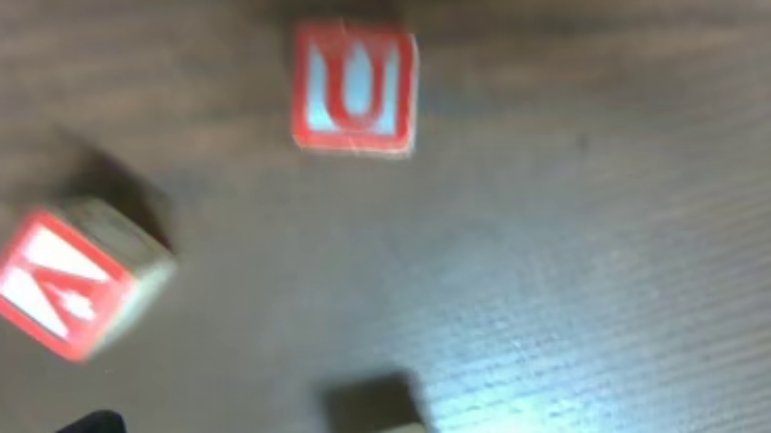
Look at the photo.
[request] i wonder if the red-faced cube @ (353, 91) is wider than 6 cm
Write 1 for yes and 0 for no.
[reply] 0
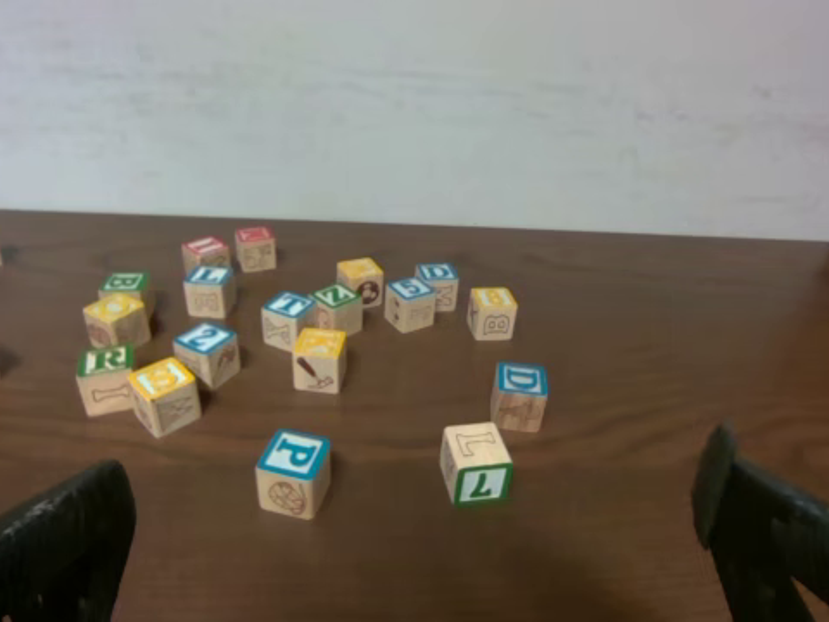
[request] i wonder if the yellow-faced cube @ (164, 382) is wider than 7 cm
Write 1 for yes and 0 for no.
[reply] 0
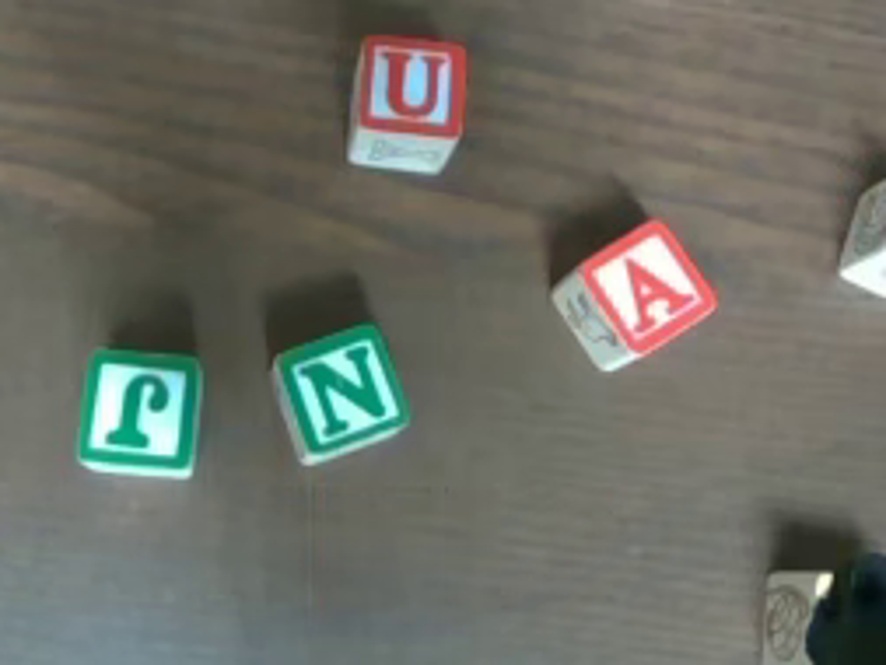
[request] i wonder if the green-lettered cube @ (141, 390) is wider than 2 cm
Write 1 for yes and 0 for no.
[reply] 1
